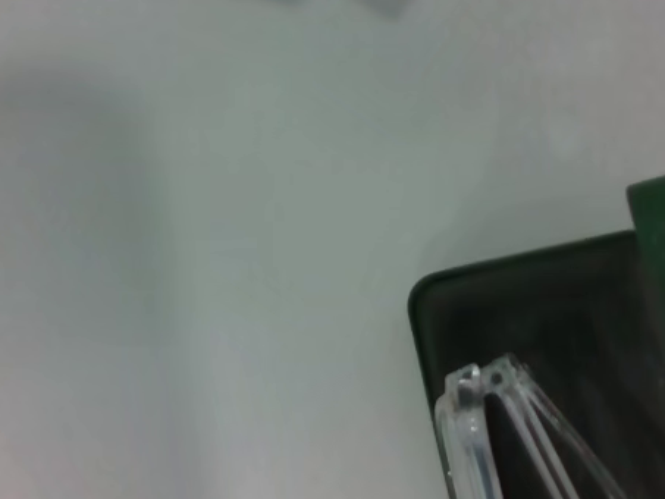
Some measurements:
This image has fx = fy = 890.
Quick one: depth of the spot at pixel (460, 445) in inches? Round it.
Answer: Roughly 9 inches.
How far from the camera would you say the spot at pixel (483, 253) is in inches? Round it.
Answer: Roughly 10 inches.
What's the camera's distance to the spot at pixel (448, 87) in inches? Round it.
Answer: Roughly 10 inches.
